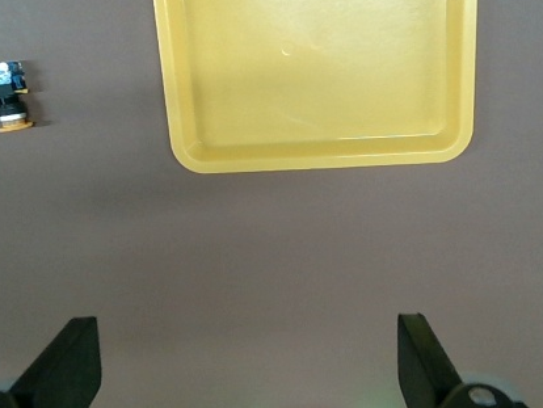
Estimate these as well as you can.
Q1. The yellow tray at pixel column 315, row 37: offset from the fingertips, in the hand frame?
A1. right by 5.1 cm, then up by 12.5 cm, then forward by 40.8 cm

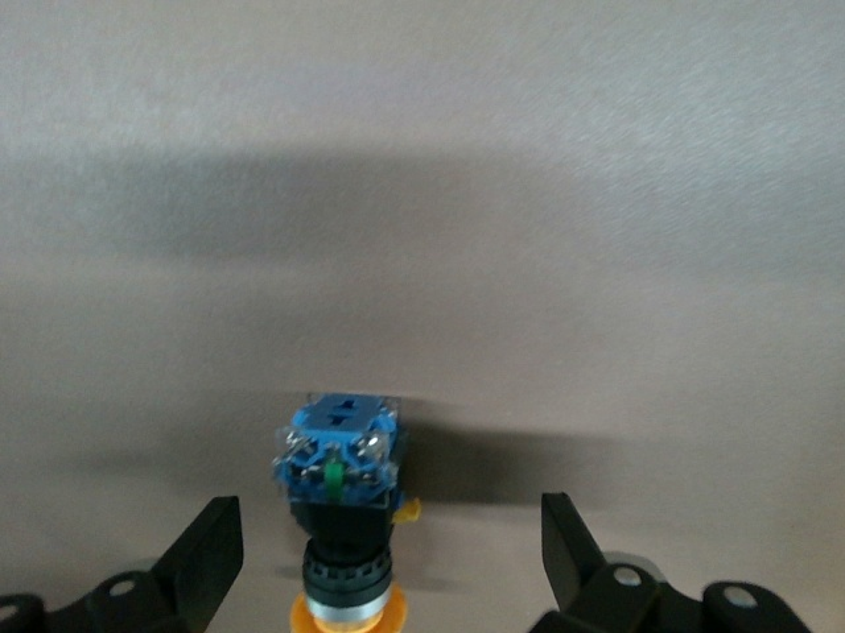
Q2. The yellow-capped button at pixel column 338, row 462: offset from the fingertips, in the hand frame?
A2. left by 1.4 cm, then up by 2.1 cm, then back by 1.7 cm

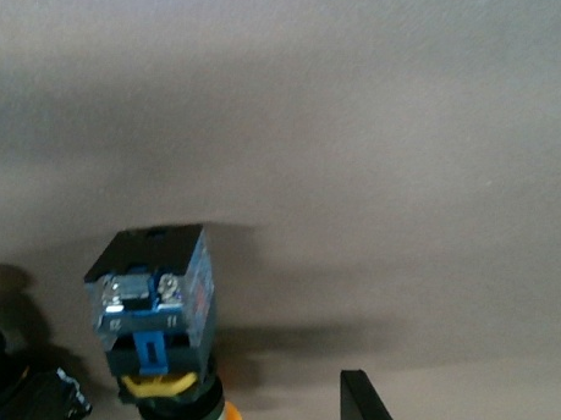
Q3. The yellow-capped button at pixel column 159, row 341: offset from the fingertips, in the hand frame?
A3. left by 1.0 cm, then up by 2.6 cm, then back by 3.0 cm

